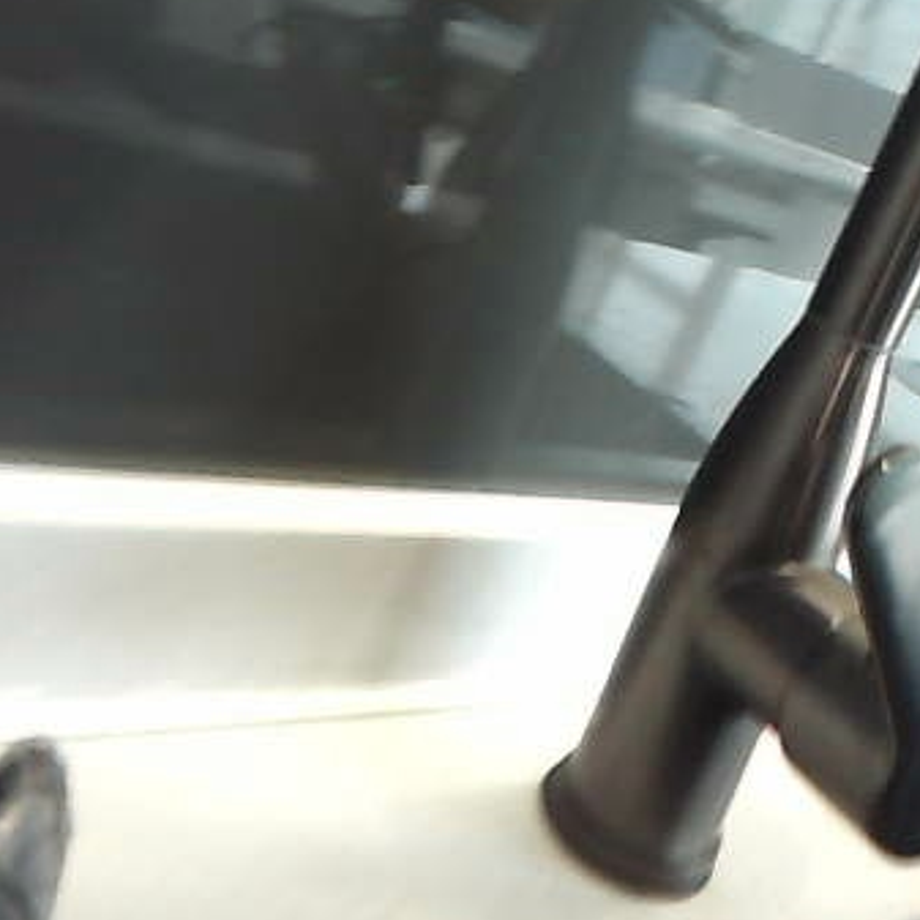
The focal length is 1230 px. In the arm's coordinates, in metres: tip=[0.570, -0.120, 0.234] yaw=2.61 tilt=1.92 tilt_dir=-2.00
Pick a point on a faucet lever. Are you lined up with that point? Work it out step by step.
Faucet lever: at (918, 670)
Where the gripper would land if lowered straight down: below the picture
Gap right in the picture ≈ 0.078 m
Gap up in the picture ≈ 0.135 m
Picture right, in the arm's axes = (cos(yaw), sin(yaw)) = (cos(2.61), sin(2.61)) = (-0.862, 0.507)
Picture up, in the arm's axes = (-sin(yaw), cos(yaw)) = (-0.507, -0.862)
Move = gap right * picture right + gap up * picture up = 0.078 * (-0.862, 0.507) + 0.135 * (-0.507, -0.862) = (-0.136, -0.077) m
Goal = tip + move = (0.570, -0.120) + (-0.136, -0.077) = (0.434, -0.197) m
Distance to move = sqrt((-0.136)^2 + (-0.077)^2) = 0.156 m
Lined up (within 0.02 m)? 0.156 >= 0.02, so no
